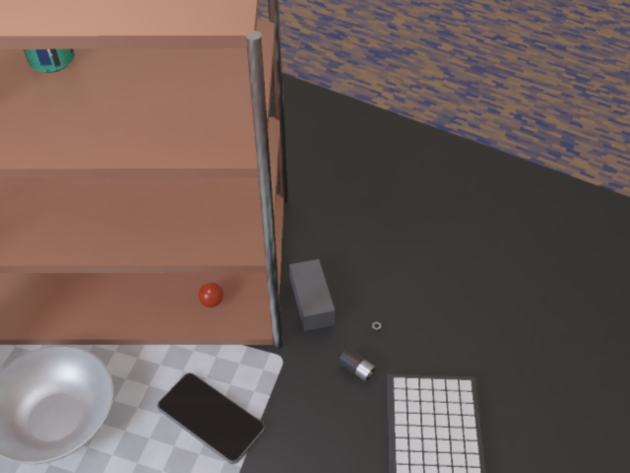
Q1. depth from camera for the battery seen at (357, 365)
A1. About 1081 millimeters.

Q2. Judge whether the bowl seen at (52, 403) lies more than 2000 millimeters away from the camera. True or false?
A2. False

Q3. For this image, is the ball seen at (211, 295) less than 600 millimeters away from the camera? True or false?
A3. False

